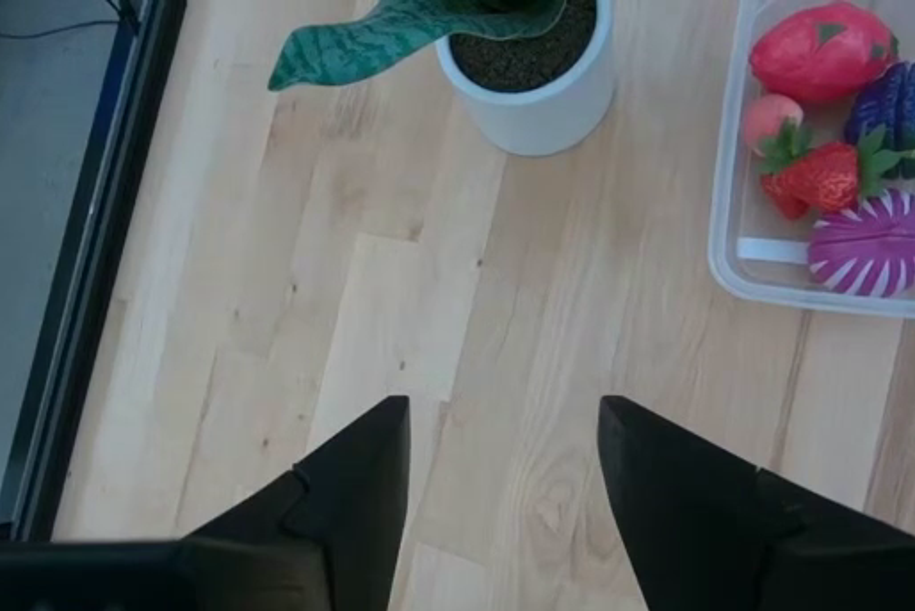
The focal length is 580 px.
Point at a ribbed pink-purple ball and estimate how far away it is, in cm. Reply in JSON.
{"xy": [873, 248], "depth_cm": 27.5}
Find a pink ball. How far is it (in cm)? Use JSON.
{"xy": [775, 107], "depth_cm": 30.4}
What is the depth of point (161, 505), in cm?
43.3
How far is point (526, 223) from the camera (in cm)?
37.1
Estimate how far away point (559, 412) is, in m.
0.353
